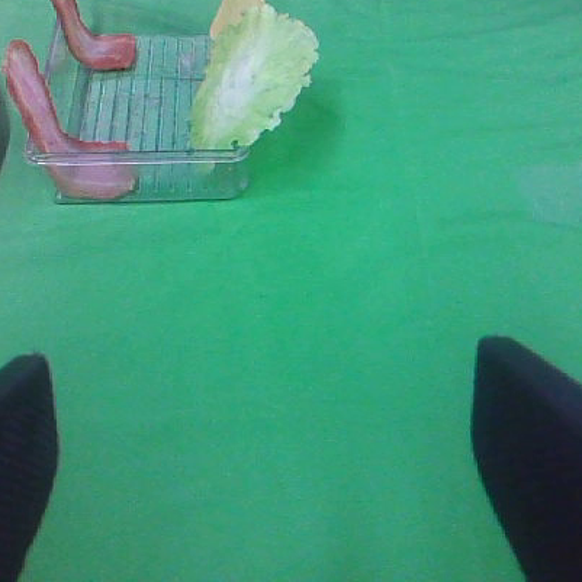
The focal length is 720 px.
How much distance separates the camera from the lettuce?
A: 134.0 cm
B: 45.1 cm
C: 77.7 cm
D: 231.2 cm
B: 45.1 cm
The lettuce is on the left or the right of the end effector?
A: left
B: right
B: right
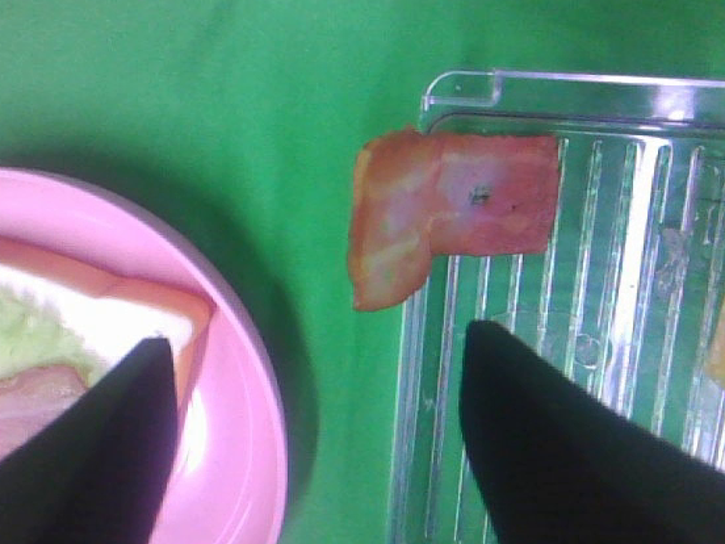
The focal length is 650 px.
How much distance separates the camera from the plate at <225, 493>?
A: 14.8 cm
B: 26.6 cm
B: 26.6 cm
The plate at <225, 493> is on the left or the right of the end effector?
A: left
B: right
A: left
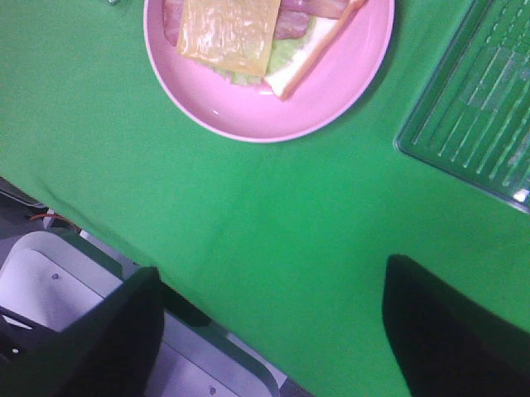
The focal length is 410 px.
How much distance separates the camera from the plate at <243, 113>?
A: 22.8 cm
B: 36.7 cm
B: 36.7 cm
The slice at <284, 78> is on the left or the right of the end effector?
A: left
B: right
B: right
